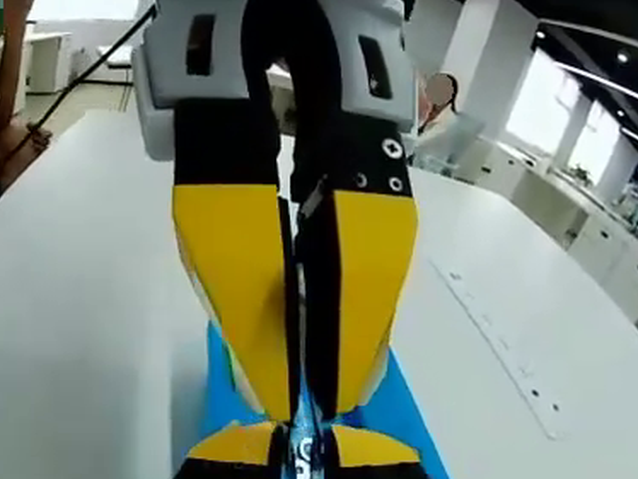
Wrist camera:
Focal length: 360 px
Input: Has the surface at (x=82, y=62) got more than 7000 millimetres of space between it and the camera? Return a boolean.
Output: false
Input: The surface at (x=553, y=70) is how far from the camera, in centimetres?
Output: 428.0
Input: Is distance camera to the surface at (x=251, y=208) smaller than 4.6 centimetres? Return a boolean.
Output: false
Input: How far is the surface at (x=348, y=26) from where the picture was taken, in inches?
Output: 3.8
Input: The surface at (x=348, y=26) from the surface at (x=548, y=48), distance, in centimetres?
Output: 610.6
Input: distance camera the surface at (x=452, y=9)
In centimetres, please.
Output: 397.1
